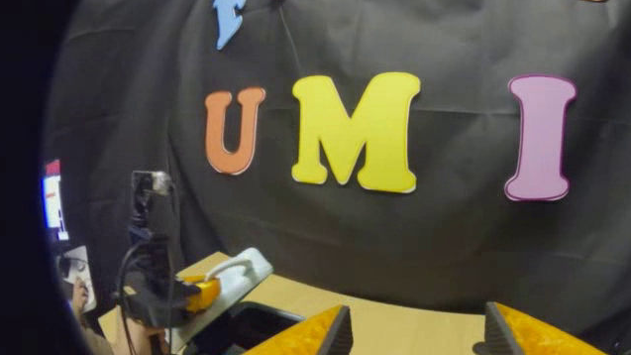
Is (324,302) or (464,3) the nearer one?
(464,3)

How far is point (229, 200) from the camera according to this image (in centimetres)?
120.0

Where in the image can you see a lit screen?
(52, 202)

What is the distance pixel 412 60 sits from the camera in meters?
0.748

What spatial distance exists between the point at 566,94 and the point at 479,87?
0.214m

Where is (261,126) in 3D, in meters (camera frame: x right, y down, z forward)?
(-0.183, -0.187, 1.046)

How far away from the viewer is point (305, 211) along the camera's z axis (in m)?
0.985

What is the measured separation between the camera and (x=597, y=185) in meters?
0.563

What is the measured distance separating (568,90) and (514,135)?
189mm

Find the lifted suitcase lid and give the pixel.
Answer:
(225, 294)

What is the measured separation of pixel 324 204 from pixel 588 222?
0.728 metres

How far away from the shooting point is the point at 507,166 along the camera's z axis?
665 millimetres

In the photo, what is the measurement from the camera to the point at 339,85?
2.827 feet

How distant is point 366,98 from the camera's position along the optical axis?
32.41 inches

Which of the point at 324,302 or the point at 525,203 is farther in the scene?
the point at 324,302

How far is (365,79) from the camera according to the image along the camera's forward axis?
81.9cm

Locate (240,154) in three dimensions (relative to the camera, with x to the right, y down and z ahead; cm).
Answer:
(-26.6, -9.3, 111.6)

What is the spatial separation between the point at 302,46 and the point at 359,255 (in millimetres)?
722
